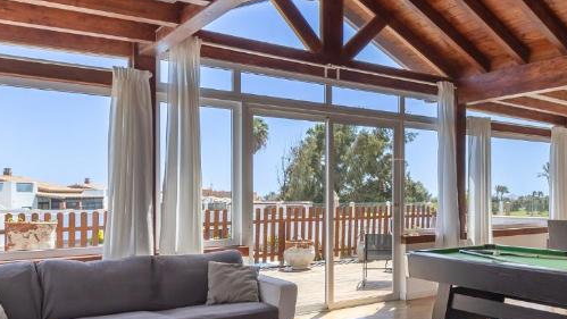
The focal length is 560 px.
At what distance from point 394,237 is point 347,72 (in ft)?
6.53

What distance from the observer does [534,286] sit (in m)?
3.55

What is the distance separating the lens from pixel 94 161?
5.32m

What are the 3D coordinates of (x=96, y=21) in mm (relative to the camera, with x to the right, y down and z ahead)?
(-1406, -1060, 4856)

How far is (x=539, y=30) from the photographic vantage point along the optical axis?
524 centimetres

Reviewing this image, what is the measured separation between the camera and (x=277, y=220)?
5872mm

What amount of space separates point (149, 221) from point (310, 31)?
2434 mm

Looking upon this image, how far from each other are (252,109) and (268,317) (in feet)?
7.47

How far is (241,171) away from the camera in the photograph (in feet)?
18.4

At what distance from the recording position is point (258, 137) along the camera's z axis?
576 cm

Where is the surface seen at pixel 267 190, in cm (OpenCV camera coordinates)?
(-13, 32, 578)

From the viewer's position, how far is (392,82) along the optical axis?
6.51 m

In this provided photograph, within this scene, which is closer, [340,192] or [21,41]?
[21,41]

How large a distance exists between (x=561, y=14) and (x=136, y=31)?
12.5ft

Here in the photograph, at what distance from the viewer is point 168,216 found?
5.05 m

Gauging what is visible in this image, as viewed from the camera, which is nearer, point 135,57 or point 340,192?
point 135,57

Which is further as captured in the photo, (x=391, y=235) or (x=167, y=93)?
(x=391, y=235)

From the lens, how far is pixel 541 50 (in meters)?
5.59

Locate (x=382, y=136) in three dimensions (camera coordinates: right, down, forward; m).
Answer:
(1.17, -0.27, 6.52)

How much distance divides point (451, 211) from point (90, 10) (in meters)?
4.23

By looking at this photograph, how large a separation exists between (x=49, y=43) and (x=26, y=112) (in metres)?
0.61
